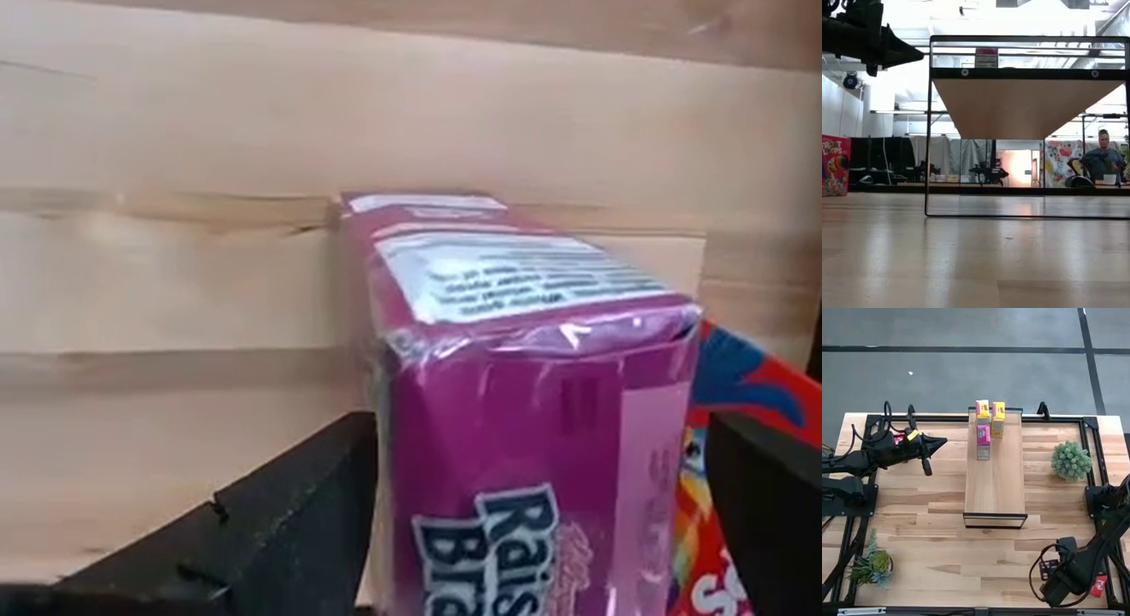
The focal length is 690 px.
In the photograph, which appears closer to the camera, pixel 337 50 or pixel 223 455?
pixel 337 50

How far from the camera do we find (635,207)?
205mm

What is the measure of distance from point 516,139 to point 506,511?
12.7cm

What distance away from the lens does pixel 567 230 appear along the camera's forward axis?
8.04 inches

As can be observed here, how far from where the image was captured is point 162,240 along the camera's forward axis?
0.19m

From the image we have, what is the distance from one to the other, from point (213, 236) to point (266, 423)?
57mm

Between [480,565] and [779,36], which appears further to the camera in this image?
[779,36]

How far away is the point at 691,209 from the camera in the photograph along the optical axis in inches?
8.20

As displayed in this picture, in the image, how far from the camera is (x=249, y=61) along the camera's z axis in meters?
0.18

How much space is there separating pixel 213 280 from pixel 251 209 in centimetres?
2.2

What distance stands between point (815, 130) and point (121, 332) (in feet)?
0.70

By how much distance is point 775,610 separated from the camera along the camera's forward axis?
8.1cm

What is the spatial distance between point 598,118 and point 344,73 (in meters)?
0.07

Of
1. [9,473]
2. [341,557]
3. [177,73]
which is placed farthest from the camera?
[9,473]

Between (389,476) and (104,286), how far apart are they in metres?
0.12

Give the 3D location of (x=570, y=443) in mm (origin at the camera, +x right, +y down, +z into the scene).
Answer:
(22, 19, 94)

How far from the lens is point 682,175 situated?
8.05 inches

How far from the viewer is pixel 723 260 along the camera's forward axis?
0.21m

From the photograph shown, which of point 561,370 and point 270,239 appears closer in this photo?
point 561,370

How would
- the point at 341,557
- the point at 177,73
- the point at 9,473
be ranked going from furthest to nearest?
1. the point at 9,473
2. the point at 177,73
3. the point at 341,557

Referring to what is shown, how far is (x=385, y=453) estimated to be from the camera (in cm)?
9.6

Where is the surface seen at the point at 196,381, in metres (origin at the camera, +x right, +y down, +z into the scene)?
(-0.059, 0.021, 0.200)

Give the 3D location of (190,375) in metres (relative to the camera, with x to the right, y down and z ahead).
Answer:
(-0.061, 0.019, 0.200)
